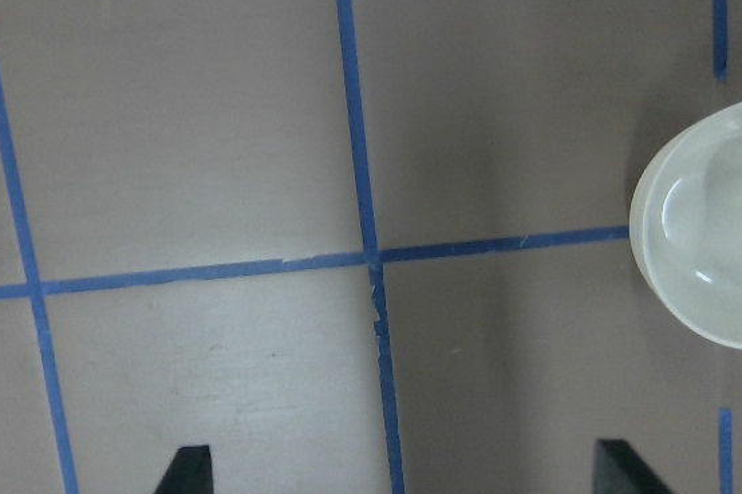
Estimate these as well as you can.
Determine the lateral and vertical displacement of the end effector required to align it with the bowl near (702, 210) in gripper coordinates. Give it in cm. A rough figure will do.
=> 22 centimetres right, then 4 centimetres up.
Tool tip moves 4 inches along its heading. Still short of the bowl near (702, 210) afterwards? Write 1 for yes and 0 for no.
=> 1
